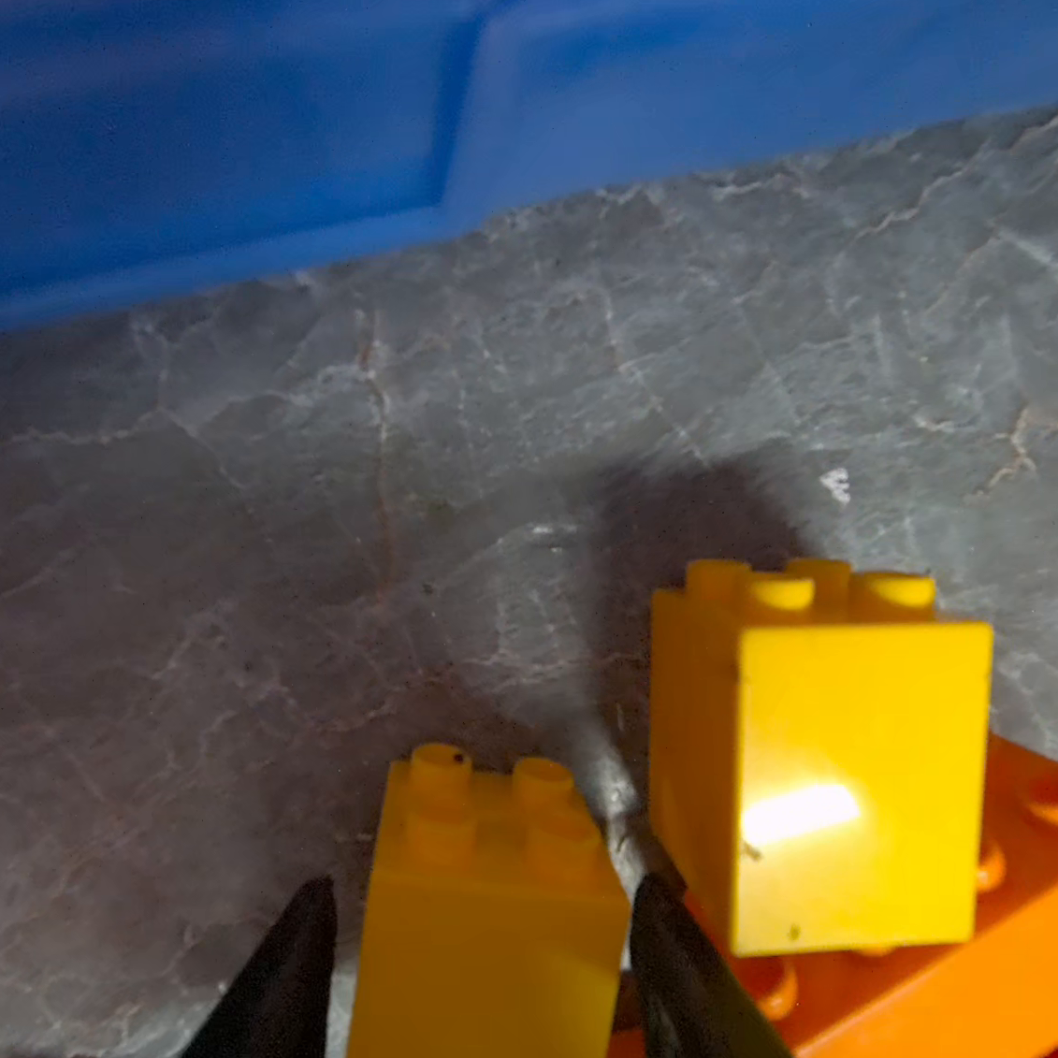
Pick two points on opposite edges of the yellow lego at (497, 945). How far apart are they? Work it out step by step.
True size ≈ 3.1 cm
Edges: (364, 928), (620, 962)
Apparent size = √((620 - 364)² + (962 - 928)²) = 258 px
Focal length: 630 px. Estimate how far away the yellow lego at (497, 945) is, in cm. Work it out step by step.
Depth = focal length × true size / apparent size = 630 × 3.1 / 258 = 7.6 cm
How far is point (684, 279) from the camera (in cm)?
10.1
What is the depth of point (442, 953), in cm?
7.5
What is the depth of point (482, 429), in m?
0.101
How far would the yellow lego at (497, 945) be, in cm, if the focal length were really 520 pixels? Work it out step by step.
Depth = focal length × true size / apparent size = 520 × 3.1 / 258 = 6.2 cm
